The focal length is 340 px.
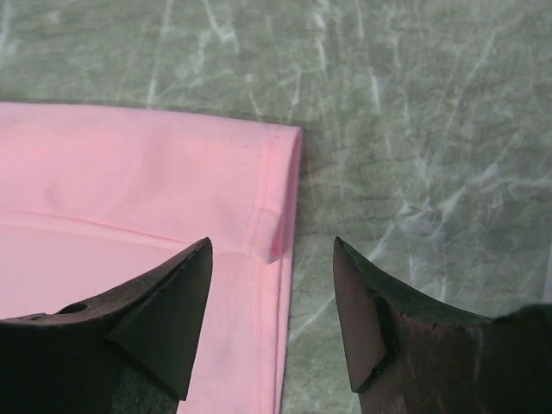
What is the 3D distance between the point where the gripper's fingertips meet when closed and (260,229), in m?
0.052

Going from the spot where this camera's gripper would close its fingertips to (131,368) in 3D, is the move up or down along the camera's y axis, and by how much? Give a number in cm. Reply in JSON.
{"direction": "down", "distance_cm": 1.7}

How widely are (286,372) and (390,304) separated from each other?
0.586 feet

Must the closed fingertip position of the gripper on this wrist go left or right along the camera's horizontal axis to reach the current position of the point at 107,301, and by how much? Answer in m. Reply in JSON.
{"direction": "left", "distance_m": 0.037}

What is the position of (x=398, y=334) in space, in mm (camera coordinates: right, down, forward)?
(22, 25, 65)

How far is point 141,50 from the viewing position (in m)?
0.219

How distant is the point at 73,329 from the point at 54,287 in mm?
239

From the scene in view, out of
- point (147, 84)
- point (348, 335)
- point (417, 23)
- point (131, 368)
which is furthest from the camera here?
point (147, 84)

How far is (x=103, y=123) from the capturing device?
0.223 meters

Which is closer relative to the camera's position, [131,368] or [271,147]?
[131,368]

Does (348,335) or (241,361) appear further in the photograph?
(241,361)

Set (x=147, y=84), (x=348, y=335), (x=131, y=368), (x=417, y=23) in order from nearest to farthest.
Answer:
1. (x=131, y=368)
2. (x=348, y=335)
3. (x=417, y=23)
4. (x=147, y=84)

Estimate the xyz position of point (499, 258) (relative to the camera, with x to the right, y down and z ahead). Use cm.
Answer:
(13.1, 3.2, 20.3)

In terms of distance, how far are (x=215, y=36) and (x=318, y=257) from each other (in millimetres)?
154

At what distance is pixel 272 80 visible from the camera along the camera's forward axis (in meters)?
0.210

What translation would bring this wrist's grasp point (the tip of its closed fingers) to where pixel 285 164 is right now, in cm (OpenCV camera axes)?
(0.7, -4.2, 4.8)

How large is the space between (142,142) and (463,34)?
205 mm

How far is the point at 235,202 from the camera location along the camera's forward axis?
21.1cm

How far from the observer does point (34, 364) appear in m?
0.049

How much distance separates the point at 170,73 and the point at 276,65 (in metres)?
0.069

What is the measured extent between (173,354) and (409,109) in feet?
0.588

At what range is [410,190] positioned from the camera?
20.6cm

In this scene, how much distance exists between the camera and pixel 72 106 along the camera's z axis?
0.224 metres

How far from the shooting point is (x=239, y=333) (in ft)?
0.754

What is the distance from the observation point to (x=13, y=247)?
0.247 m

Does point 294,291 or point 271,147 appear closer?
point 271,147

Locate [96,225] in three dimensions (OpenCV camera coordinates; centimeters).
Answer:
(-12.9, 1.4, 23.4)
